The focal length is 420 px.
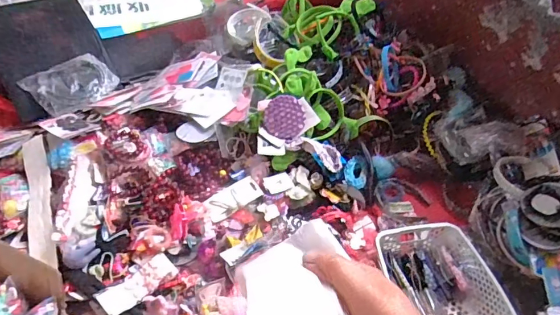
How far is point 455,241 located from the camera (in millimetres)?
919

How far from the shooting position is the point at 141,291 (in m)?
0.822

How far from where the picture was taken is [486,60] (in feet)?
4.158

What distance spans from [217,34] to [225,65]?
21.6 cm

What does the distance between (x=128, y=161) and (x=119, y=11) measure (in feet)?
2.115

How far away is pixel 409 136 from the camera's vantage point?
3.799ft

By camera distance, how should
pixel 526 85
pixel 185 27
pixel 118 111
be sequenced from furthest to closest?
1. pixel 185 27
2. pixel 526 85
3. pixel 118 111

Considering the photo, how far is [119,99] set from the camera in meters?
1.092

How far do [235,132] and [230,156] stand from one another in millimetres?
60

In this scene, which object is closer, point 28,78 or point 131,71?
point 28,78

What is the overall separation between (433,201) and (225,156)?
1.801 ft

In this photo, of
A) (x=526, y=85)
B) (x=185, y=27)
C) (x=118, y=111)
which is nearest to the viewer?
(x=118, y=111)

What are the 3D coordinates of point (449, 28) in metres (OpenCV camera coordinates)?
(0.548, -0.418, 1.357)

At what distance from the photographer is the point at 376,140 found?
119.6cm

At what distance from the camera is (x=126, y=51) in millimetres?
1275

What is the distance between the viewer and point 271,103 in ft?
3.196

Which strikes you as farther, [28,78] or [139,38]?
[139,38]

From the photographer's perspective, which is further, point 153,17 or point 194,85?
point 153,17

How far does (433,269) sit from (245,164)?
19.06 inches

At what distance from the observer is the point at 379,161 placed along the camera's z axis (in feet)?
3.688

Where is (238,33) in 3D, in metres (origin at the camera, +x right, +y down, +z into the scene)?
(-0.120, -0.362, 1.224)

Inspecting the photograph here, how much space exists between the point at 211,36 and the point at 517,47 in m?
0.876

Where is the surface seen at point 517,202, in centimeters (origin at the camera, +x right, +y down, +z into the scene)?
(47.6, 8.9, 84.2)
